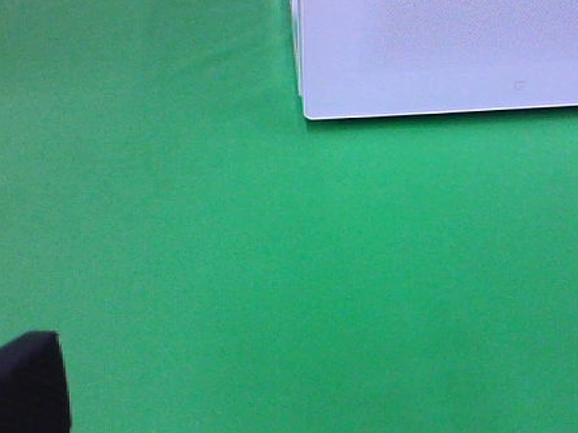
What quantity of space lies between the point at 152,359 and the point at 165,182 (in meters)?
0.15

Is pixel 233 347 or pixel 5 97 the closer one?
pixel 233 347

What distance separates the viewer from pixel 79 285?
0.44m

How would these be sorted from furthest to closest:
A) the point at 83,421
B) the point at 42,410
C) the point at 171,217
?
the point at 171,217 > the point at 83,421 > the point at 42,410

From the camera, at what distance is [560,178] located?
468 mm

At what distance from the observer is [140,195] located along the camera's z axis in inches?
19.26

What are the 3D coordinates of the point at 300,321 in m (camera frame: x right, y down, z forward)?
(0.008, 0.066, 0.410)

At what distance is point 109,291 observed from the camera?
0.44m

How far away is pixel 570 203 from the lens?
0.45 m

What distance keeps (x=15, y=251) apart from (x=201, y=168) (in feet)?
0.46

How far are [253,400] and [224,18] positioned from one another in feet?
1.28

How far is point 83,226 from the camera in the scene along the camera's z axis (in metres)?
0.47

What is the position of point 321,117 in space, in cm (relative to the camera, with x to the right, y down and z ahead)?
(2.6, -7.8, 50.5)

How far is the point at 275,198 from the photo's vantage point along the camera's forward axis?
0.48m

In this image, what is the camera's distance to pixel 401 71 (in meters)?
0.47

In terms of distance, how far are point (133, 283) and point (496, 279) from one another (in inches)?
9.44

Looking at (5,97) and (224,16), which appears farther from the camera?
(224,16)

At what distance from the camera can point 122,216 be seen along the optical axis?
1.566 ft

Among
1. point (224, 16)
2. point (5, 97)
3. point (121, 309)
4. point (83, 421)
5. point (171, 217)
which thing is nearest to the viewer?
point (83, 421)

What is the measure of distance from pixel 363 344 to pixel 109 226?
7.96 inches

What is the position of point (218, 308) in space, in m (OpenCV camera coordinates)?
(-0.045, 0.059, 0.421)

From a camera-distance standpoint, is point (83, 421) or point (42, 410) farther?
point (83, 421)

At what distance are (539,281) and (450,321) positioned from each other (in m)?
0.07
